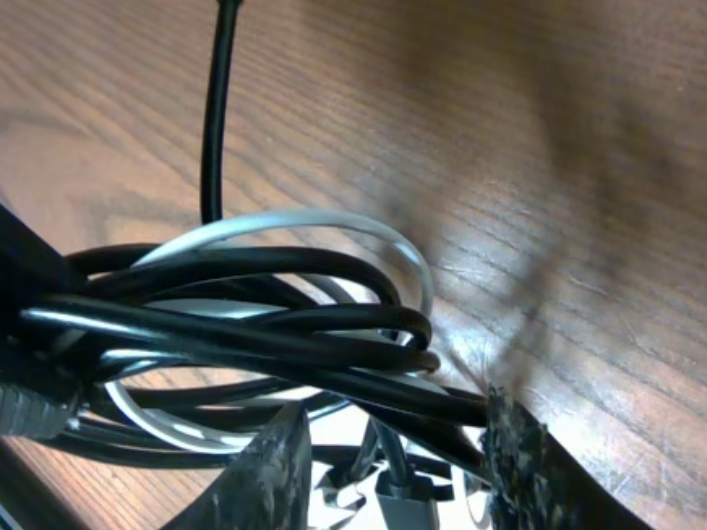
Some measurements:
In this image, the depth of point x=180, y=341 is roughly 8 centimeters.
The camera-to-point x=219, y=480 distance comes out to 7 centimeters.
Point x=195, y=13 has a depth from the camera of 23 centimeters.
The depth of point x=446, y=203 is 18 centimeters.
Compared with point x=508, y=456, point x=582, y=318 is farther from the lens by 8 centimeters.
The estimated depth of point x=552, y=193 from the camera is 16 centimeters.
